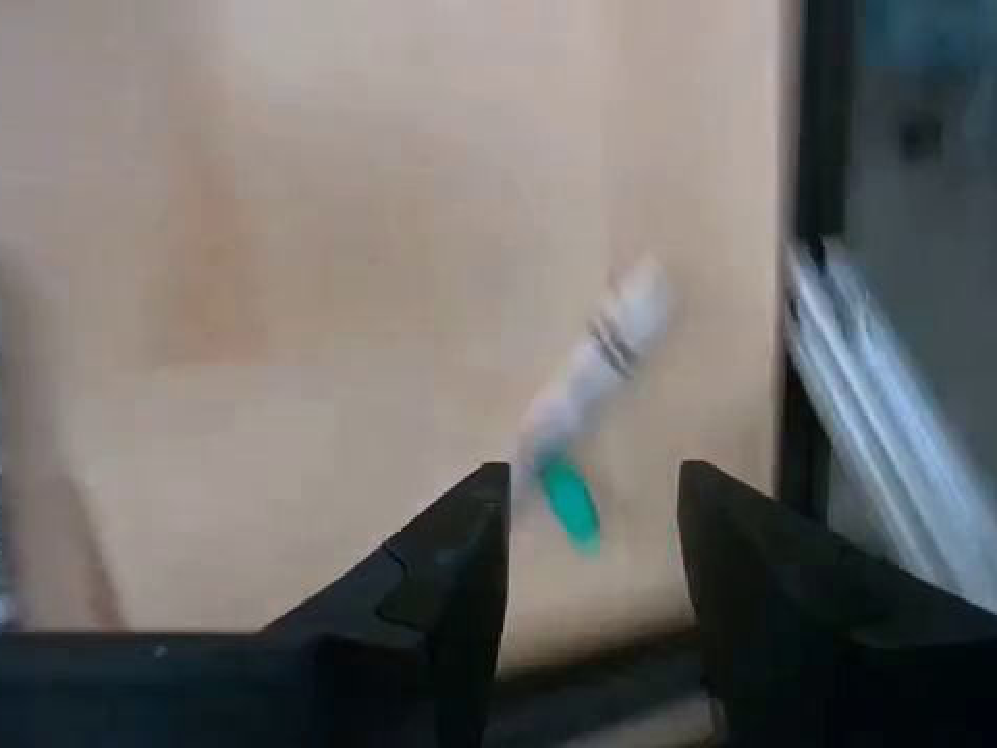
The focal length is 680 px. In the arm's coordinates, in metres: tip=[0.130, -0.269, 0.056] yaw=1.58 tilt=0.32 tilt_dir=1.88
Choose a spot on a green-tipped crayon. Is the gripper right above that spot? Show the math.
Green-tipped crayon: at (584, 395)
Where the gripper would land: (497, 390)
Gap right in the image ≈ 0.024 m
Gap up in the image ≈ -0.003 m
Image right, in the arm's axes = (cos(yaw), sin(yaw)) = (cos(1.58), sin(1.58)) = (-0.009, 1.000)
Image up, in the arm's axes = (-sin(yaw), cos(yaw)) = (-1.000, -0.009)
Move = gap right * image right + gap up * image up = 0.024 * (-0.009, 1.000) + (-0.003) * (-1.000, -0.009) = (0.003, 0.024) m
New position = tip + move = (0.130, -0.269) + (0.003, 0.024) = (0.133, -0.245) m
Distance to move = sqrt(0.003^2 + 0.024^2) = 0.024 m
Lined up (within 0.02 m)? 0.024 >= 0.02, so no
